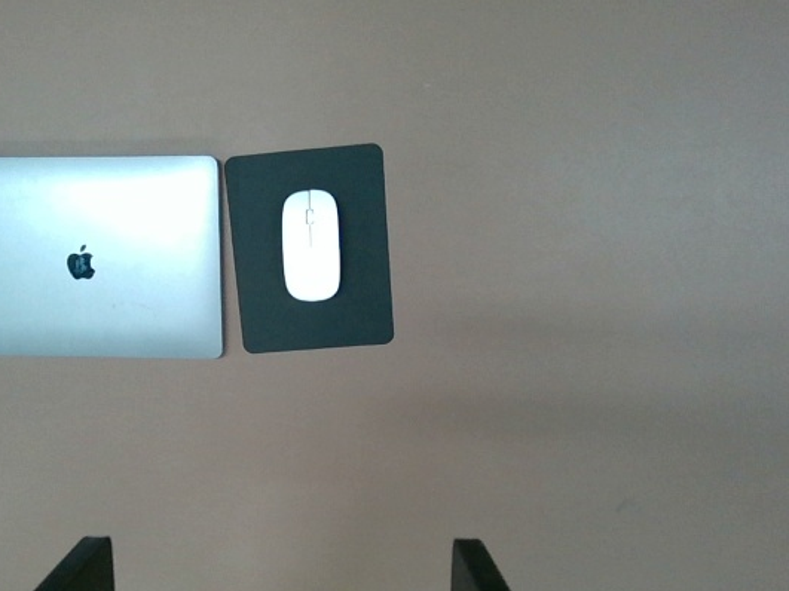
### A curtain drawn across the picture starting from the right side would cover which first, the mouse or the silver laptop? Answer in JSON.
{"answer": "the mouse"}

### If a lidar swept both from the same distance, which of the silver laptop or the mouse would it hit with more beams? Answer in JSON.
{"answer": "the silver laptop"}

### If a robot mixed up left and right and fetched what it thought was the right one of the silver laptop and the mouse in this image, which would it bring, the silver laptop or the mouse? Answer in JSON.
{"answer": "the silver laptop"}

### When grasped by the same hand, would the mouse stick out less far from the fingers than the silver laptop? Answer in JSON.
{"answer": "yes"}

